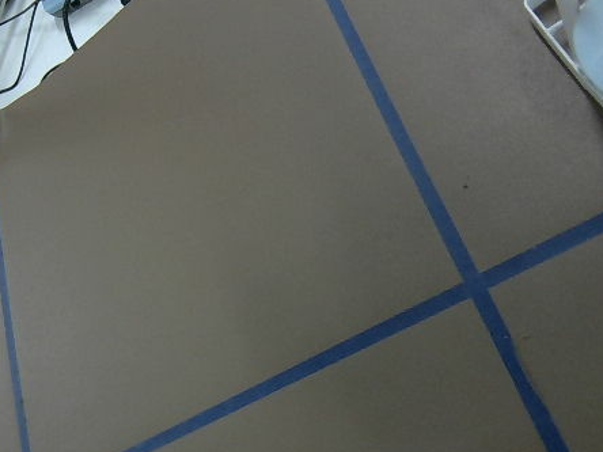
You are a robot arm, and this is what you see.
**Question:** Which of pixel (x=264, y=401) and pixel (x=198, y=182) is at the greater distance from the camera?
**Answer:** pixel (x=198, y=182)

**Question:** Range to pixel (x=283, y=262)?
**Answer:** 0.434 m

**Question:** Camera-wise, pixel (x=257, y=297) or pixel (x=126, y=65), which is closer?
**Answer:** pixel (x=257, y=297)

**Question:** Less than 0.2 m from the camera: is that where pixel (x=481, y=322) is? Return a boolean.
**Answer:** false

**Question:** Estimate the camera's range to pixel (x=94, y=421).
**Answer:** 0.481 m

